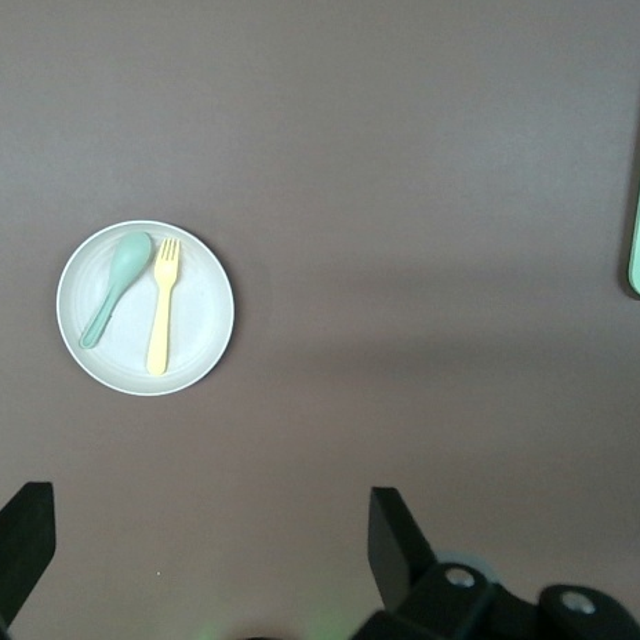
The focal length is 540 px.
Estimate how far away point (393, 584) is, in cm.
12.3
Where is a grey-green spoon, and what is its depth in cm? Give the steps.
Pixel: (130, 260)
Endpoints: (85, 347), (143, 233)
Apparent span = sqrt((143 - 85)^2 + (347 - 233)^2) = 128 px
Actual span ≈ 15.1 cm
Depth = focal length * actual span / apparent span = 540 * 15.1 / 128 = 63.7 cm
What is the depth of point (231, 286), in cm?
61.4
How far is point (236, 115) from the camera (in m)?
0.582
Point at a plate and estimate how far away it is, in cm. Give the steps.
Pixel: (202, 315)
Endpoints: (57, 308), (233, 308)
Apparent span = 233 - 57 = 176 px
Actual span ≈ 20.0 cm
Depth = focal length * actual span / apparent span = 540 * 20.0 / 176 = 61.4 cm
